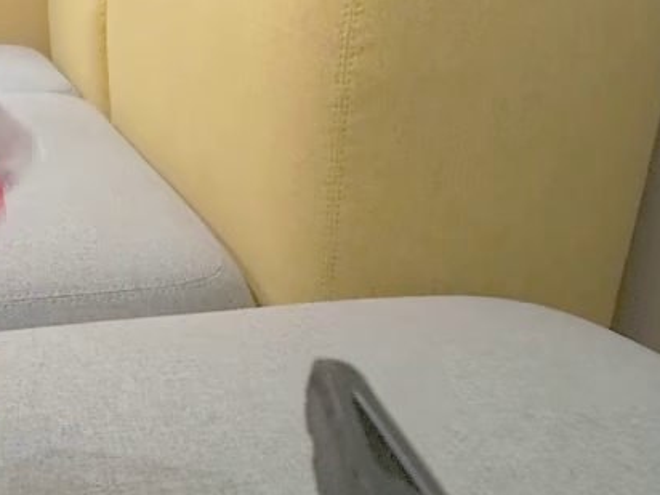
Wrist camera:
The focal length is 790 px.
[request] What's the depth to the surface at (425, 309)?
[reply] 55.7 centimetres.
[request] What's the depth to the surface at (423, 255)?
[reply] 69.1 centimetres.
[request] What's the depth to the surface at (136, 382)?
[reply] 39.7 centimetres.
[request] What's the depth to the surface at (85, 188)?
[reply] 85.1 centimetres.
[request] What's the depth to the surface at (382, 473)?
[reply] 8.8 centimetres.
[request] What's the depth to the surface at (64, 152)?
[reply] 99.7 centimetres.
